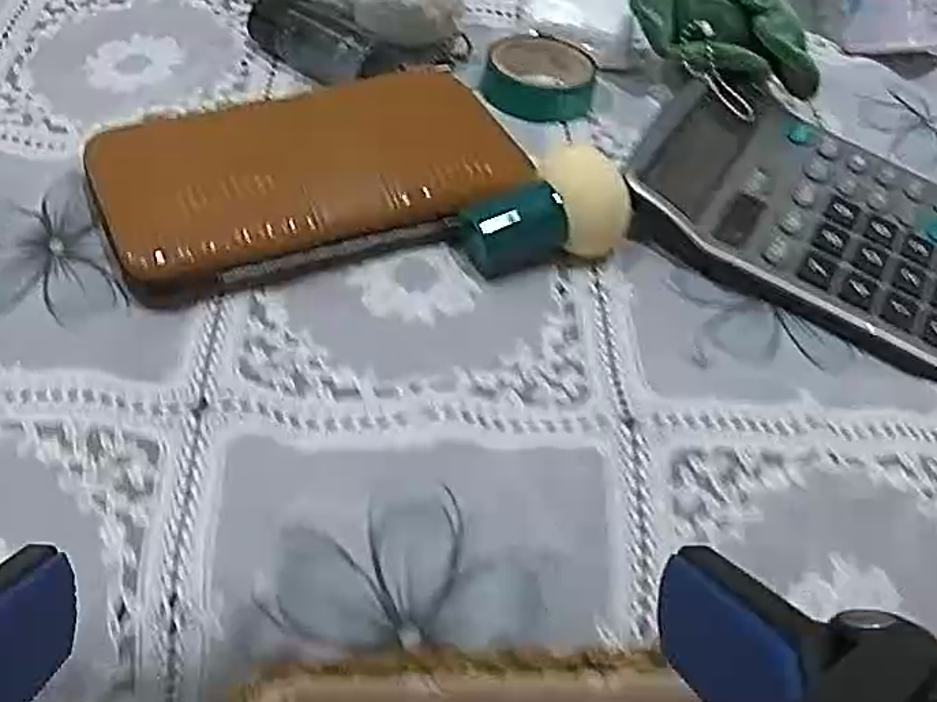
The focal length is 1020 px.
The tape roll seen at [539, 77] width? 4.5 cm
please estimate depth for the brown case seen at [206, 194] 32.2 cm
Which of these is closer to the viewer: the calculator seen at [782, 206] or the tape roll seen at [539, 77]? the calculator
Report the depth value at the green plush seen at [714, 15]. 38.8 cm
